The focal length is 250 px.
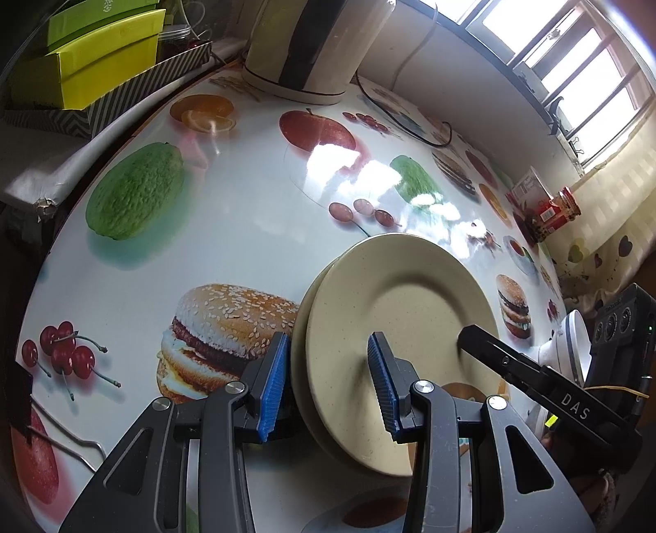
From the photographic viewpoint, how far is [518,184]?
17.06 inches

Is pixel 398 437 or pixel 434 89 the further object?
pixel 434 89

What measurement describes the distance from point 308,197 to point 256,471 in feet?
0.607

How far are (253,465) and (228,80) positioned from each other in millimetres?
365

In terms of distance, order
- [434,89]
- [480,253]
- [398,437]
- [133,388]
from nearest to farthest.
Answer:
1. [398,437]
2. [133,388]
3. [480,253]
4. [434,89]

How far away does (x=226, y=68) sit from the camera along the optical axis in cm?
23.6

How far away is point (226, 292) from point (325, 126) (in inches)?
8.10

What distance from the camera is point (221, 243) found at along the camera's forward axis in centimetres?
14.4

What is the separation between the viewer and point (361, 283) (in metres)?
0.134

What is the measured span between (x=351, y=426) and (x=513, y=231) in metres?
0.431

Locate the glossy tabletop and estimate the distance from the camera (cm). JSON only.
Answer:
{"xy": [246, 213], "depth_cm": 15.9}

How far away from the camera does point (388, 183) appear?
23.5 centimetres

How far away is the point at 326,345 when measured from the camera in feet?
0.372

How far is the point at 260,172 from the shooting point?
0.584ft

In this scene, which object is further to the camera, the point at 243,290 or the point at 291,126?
the point at 291,126

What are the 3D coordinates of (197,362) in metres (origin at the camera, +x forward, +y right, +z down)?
(0.113, -0.067, 0.046)

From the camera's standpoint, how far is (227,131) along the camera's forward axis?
0.183m

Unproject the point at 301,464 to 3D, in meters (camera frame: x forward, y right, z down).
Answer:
(0.109, -0.013, 0.104)
